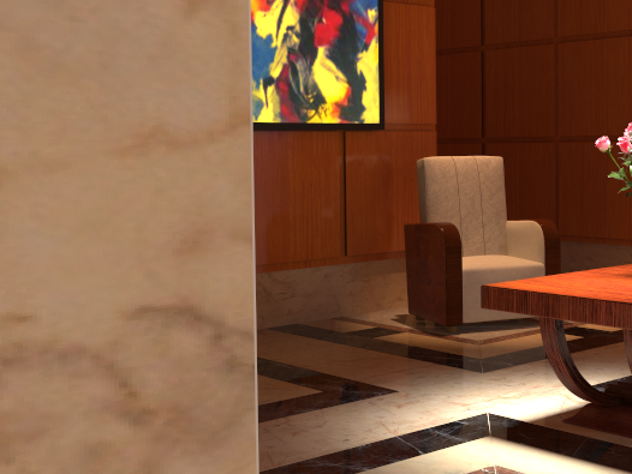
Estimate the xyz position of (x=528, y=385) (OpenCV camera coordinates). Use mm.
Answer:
(906, 637, 4522)

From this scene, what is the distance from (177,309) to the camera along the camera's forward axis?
0.92 ft

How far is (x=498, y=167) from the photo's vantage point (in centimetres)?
635

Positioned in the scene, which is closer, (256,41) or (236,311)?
(236,311)

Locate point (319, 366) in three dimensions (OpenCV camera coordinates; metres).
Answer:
(0.02, 0.61, 5.05)

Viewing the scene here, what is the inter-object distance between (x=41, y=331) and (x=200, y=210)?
0.05 metres

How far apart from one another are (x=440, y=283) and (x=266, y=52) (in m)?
1.60

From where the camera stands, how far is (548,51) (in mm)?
8489

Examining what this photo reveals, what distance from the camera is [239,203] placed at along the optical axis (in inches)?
11.4

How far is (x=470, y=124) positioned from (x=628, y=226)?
1.87m

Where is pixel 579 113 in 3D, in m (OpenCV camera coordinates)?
(2.09, -0.98, 8.29)

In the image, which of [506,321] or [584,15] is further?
[584,15]

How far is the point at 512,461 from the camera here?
3.46 meters

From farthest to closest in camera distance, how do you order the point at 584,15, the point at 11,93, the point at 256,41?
the point at 584,15 > the point at 256,41 > the point at 11,93

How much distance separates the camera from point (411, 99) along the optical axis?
6678 millimetres

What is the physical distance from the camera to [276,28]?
594 cm

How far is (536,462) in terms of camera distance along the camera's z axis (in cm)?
344

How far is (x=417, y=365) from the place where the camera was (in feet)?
16.4

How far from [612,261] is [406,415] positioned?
15.0ft

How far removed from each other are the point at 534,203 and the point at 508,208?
286 mm

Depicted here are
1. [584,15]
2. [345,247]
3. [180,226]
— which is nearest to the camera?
[180,226]

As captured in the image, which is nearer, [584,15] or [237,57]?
[237,57]

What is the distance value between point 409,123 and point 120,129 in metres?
6.48
